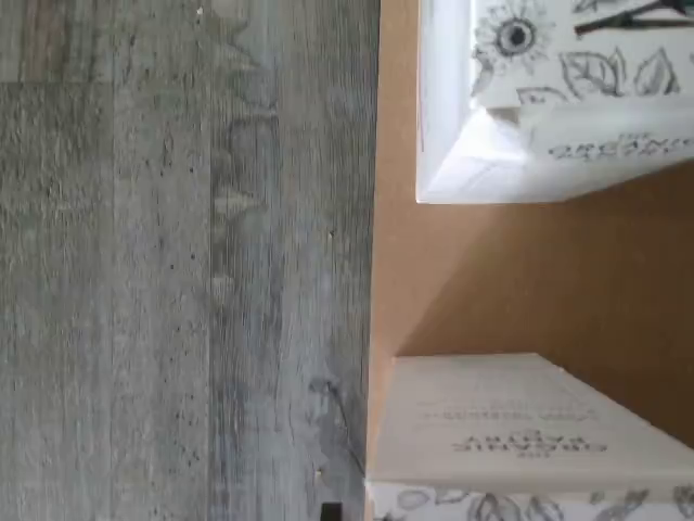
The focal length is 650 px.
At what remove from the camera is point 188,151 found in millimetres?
371

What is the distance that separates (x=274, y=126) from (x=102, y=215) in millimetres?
110

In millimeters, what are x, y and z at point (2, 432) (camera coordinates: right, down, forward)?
(-201, 91, 375)

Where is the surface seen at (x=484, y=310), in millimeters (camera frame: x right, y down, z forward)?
(58, 18, 298)

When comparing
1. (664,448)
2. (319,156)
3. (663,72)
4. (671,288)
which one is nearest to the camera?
(663,72)

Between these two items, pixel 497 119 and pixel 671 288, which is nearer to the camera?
pixel 497 119

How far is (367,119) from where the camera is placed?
14.55 inches

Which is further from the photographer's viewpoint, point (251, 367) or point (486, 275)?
point (251, 367)

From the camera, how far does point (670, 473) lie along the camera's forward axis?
119 mm

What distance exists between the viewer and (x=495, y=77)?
0.115 m

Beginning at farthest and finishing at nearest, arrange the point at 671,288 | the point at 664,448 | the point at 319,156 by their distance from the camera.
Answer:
the point at 319,156 → the point at 671,288 → the point at 664,448

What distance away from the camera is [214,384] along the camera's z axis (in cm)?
37.3

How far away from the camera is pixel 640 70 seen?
0.110 metres

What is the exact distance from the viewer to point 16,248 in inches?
14.67

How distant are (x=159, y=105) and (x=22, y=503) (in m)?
0.239

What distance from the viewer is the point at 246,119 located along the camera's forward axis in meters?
0.370

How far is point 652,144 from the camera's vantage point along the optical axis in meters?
0.132

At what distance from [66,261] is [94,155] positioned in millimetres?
61

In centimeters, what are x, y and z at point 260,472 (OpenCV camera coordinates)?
(-5.4, 11.4, 37.3)

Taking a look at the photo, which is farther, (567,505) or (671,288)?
(671,288)

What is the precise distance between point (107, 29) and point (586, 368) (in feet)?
1.019

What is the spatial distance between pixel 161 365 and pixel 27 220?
0.111 metres

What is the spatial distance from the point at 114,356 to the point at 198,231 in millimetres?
85
